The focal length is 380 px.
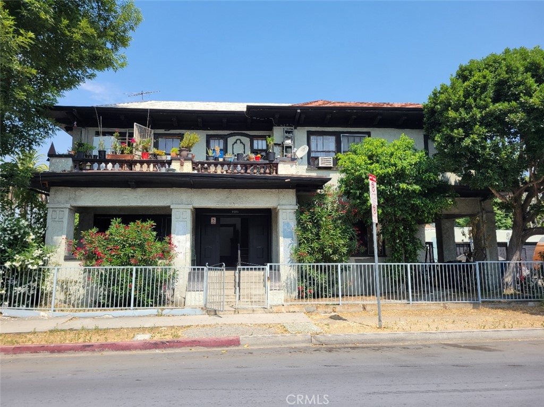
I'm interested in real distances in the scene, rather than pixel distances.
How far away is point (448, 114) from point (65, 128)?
1434 cm

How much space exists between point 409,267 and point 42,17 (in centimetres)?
1190

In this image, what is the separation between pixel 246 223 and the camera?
51.8 feet

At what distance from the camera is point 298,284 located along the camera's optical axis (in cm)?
1188

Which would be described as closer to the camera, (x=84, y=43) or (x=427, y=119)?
(x=84, y=43)

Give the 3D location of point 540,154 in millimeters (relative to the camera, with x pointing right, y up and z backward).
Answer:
(7728, 1406, -10844)

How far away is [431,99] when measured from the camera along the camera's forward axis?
43.1ft

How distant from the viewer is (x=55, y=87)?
36.0 feet

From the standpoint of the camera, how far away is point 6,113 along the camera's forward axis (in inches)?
394

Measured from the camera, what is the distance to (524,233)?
1359cm

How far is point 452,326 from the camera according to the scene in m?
9.27

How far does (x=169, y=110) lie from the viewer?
1443 cm

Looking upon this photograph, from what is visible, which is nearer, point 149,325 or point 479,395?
point 479,395

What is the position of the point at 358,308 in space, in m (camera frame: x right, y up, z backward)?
(2.65, -3.21, -11.48)

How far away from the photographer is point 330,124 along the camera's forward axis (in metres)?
15.6

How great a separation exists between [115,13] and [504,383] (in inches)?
513

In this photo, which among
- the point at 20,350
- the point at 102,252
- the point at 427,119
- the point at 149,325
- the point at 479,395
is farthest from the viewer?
the point at 427,119

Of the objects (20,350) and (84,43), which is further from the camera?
(84,43)

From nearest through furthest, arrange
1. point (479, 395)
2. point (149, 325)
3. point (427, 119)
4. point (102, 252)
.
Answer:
1. point (479, 395)
2. point (149, 325)
3. point (102, 252)
4. point (427, 119)

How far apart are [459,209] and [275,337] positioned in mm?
10941

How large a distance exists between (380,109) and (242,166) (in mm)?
5950

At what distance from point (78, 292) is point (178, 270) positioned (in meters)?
2.95

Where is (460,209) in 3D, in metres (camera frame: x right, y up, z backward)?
(7.78, -0.26, -15.52)
